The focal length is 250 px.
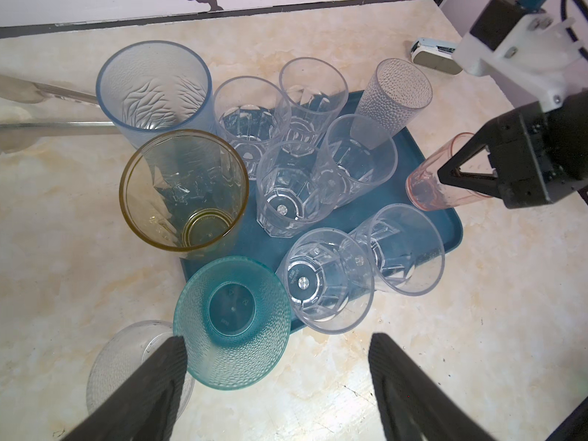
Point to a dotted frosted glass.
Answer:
(392,96)

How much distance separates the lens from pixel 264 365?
16.9cm

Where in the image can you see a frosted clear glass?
[118, 366]

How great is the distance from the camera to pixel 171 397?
86mm

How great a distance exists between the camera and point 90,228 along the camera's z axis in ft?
0.846

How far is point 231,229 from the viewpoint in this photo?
15.3 centimetres

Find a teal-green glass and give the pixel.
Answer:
[232, 320]

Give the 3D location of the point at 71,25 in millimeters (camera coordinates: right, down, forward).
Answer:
(-335, -273, 333)

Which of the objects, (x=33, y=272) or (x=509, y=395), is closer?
(x=33, y=272)

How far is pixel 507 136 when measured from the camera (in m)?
0.197

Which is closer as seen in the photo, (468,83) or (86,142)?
(86,142)

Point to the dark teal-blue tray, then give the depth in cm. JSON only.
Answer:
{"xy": [452, 224], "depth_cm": 39.0}

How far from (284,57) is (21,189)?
0.401 meters

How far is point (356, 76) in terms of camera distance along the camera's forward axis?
1.454ft

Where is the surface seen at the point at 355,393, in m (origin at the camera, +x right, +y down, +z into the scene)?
(0.067, 0.178, 0.286)

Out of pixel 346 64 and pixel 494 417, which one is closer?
pixel 494 417

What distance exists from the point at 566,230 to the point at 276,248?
503 millimetres

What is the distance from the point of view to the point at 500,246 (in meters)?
0.407

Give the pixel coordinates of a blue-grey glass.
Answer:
(154, 92)

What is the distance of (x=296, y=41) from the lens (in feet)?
1.419

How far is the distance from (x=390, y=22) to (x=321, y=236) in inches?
20.51

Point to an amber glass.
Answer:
(182, 190)

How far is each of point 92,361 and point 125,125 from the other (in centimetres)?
21.3
